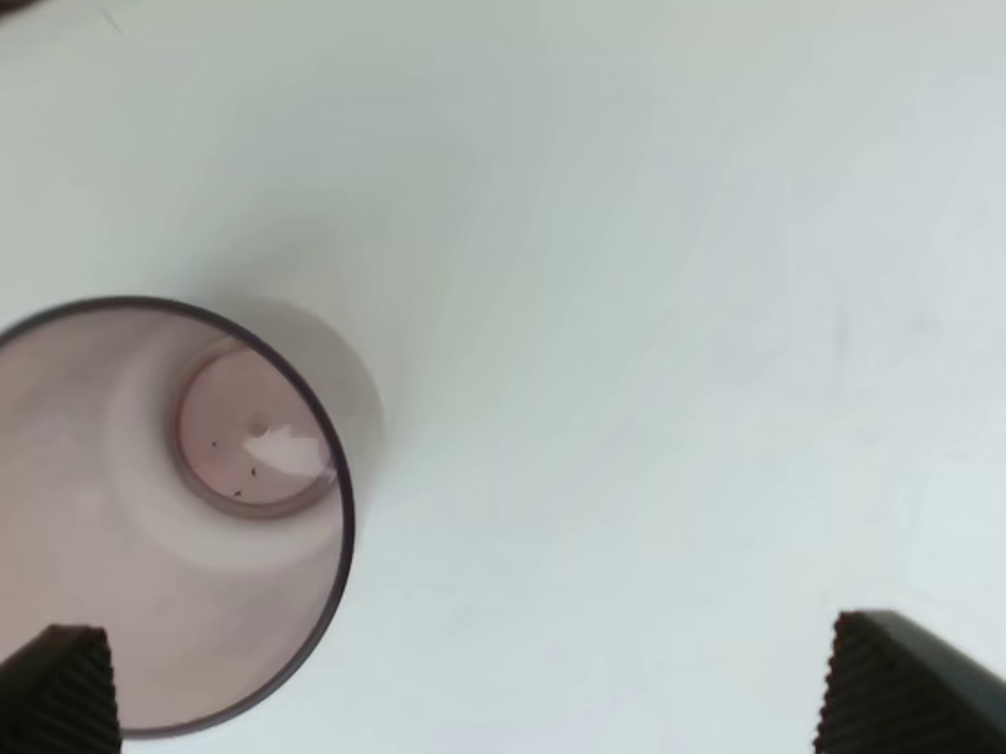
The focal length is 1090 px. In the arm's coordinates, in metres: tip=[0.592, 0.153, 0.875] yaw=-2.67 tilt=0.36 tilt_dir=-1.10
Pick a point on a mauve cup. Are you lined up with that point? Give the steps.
Mauve cup: pixel (141, 433)
Going straight down, the gripper lands at: (451, 498)
Error right in the image: about -0.067 m
Error up in the image: about 0.015 m
Image right, in the arm's axes = (cos(yaw), sin(yaw)) = (cos(-2.67), sin(-2.67)) = (-0.891, -0.454)
Image up, in the arm's axes = (-sin(yaw), cos(yaw)) = (0.454, -0.891)
Move = error right * image right + error up * image up = -0.067 * (-0.891, -0.454) + 0.015 * (0.454, -0.891) = (0.067, 0.017) m
Goal = tip + move = (0.592, 0.153) + (0.067, 0.017) = (0.659, 0.170) m
Length of the move = sqrt(0.067^2 + 0.017^2) = 0.069 m
Lined up (within 0.02 m)? 0.069 >= 0.02, so no
